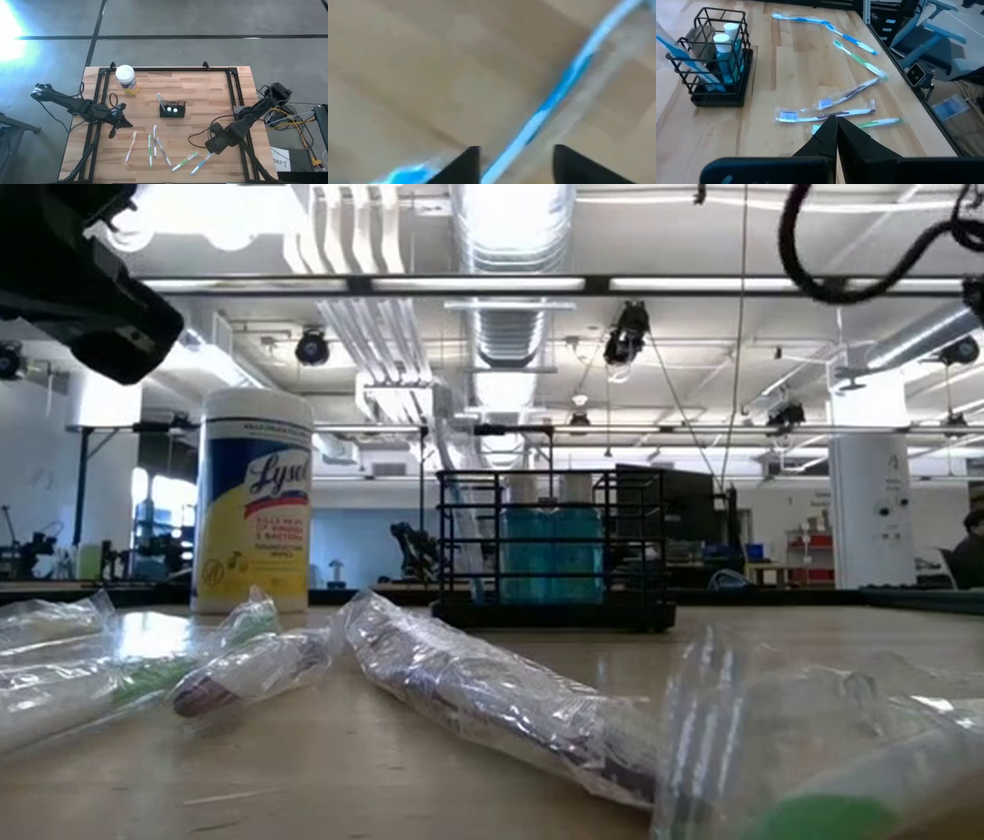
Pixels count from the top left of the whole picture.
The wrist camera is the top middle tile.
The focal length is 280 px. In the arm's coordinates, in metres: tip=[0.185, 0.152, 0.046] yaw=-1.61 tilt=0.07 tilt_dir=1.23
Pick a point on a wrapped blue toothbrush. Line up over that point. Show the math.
Wrapped blue toothbrush: at (567, 88)
Where the gripper would land: (520, 109)
Offset right in the image ≈ 0.027 m
Offset up in the image ≈ 0.013 m
Image right, in the arm's axes = (cos(yaw), sin(yaw)) = (cos(-1.61), sin(-1.61)) = (-0.039, -0.999)
Image up, in the arm's axes = (-sin(yaw), cos(yaw)) = (0.999, -0.039)
Move = offset right × image right + offset up × image up = 0.027 × (-0.039, -0.999) + 0.013 × (0.999, -0.039) = (0.012, -0.027) m
New position = tip + move = (0.185, 0.152) + (0.012, -0.027) = (0.197, 0.125) m
Length of the move = √(0.012² + (-0.027)²) = 0.030 m
Lined up to begin with (within 0.02 m)? 0.030 ≥ 0.02, so no
